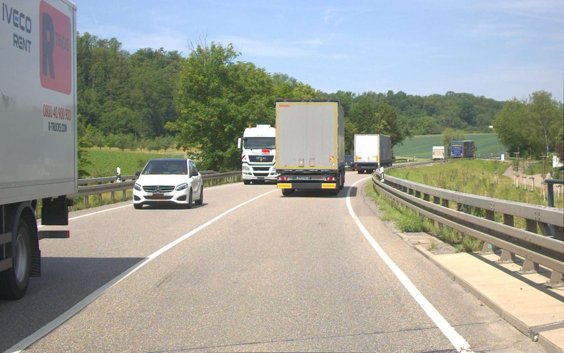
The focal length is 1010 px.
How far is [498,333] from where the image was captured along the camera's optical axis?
912 centimetres

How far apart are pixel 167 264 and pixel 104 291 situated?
3.20 metres

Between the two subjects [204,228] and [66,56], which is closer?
[66,56]

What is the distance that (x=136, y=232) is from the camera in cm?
2082

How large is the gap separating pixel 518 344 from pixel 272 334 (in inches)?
84.0

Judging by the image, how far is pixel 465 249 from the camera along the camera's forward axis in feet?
50.8

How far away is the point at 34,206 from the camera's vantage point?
11255 mm

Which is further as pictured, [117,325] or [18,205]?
[18,205]

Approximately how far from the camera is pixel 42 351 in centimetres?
830

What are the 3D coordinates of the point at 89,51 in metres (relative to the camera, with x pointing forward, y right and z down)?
(13.83, -2.62, -1.66)

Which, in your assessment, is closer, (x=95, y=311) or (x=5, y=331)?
(x=5, y=331)

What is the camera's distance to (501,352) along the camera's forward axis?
8.31 meters

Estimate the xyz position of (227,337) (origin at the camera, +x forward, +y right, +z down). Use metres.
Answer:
(8.95, -0.47, 1.45)

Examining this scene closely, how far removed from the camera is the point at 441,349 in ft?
27.3

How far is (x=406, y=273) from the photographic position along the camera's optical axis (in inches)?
542

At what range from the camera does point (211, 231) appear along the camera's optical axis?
21.3 m

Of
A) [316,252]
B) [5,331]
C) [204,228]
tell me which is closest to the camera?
[5,331]

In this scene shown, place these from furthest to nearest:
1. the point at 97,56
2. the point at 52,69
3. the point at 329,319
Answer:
the point at 97,56 → the point at 52,69 → the point at 329,319

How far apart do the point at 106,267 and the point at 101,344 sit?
5.88 meters

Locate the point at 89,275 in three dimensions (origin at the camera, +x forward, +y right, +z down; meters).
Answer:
(13.33, -2.53, 1.35)

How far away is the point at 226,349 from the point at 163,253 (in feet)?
26.3

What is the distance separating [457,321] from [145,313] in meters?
3.16

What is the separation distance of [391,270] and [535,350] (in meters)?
5.97
